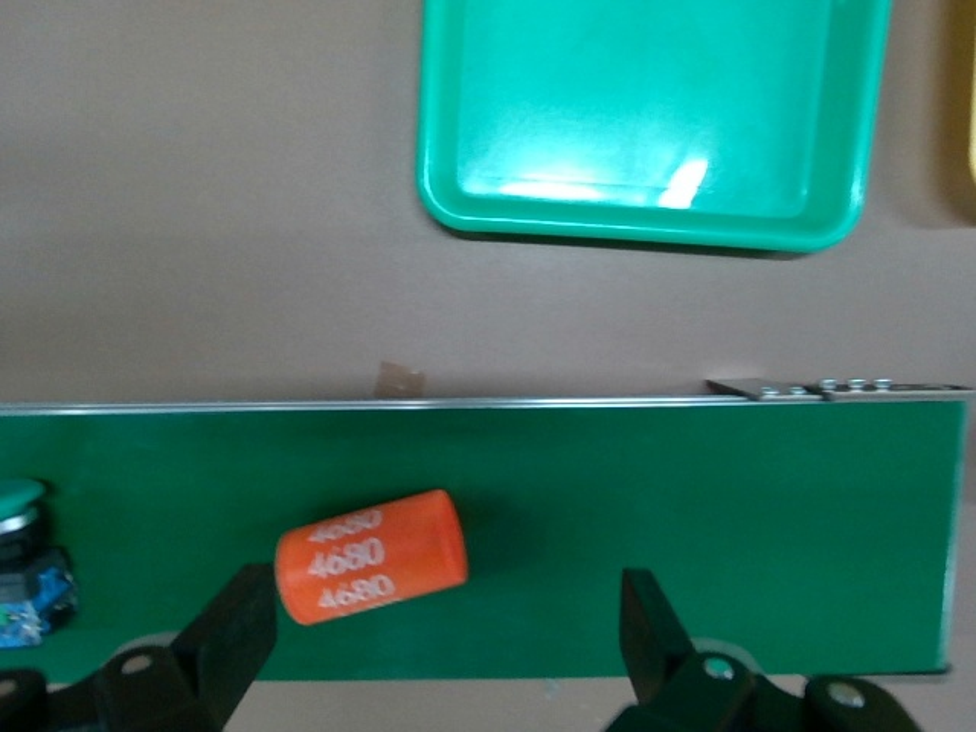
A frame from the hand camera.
Input: how much do we translate the arm in the plane normal to the approach direction to target the green tray at (x=709, y=122)
Answer in a sentence.
Output: I'd say 142 millimeters right and 183 millimeters up.
Input: How far forward until the jaws are level with the green tray at (x=709, y=122)? Tell me briefly.
Output: About 205 millimeters, forward only.
Input: From the jaws, how far left or right is the orange cylinder at (x=398, y=549)? Answer in a sentence.
Output: I'd say 29 millimeters left.
Input: How far forward is the orange cylinder at (x=398, y=549), measured from the fingertips along where the gripper points? Tell me briefly.
Output: 90 millimeters.
